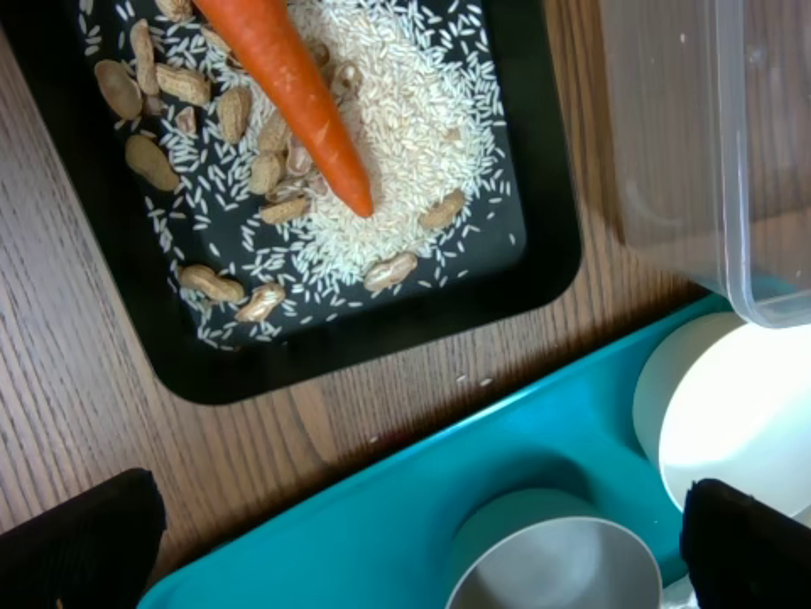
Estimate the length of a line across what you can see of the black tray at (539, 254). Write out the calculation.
Real size ≈ 18.8 cm
Edges: (83, 206), (561, 122)
Size in pixels = √((561 - 83)² + (206 - 122)²) = 485 px
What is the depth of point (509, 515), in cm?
28.5
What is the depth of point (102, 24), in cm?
21.5
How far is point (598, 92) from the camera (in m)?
0.264
